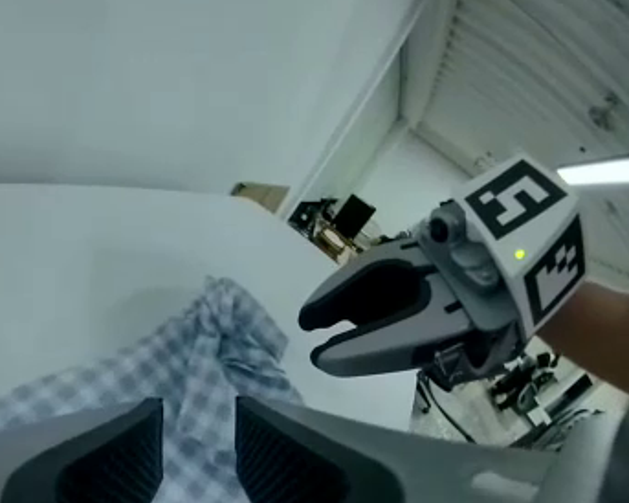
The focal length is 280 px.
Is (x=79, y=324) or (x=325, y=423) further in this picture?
(x=79, y=324)

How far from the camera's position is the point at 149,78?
0.411 meters

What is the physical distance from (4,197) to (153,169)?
1.261 ft

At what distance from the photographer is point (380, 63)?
5.382ft

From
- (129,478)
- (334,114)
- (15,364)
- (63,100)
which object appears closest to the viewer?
(129,478)

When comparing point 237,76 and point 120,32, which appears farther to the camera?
point 237,76

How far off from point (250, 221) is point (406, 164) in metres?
4.618

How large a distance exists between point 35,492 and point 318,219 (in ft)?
11.172

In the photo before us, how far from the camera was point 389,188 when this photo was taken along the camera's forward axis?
4.788 meters

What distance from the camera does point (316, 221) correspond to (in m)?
3.343

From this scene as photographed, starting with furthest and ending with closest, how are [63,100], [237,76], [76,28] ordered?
[237,76], [63,100], [76,28]

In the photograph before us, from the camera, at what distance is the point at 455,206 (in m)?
0.201

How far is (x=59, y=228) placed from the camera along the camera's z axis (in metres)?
0.234

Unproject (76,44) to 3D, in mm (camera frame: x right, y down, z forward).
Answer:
(-311, -321, 250)

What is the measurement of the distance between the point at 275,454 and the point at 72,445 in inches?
2.38

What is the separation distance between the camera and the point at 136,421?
0.235 feet

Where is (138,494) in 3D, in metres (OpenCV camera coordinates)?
(-0.056, 0.093, 0.068)

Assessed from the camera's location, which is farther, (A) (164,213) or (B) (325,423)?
(A) (164,213)

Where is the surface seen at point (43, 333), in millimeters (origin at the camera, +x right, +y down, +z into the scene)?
(-207, 67, 143)

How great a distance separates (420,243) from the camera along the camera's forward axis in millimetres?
228

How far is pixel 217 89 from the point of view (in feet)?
1.978

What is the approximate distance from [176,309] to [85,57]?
411mm

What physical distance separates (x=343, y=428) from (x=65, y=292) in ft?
0.855
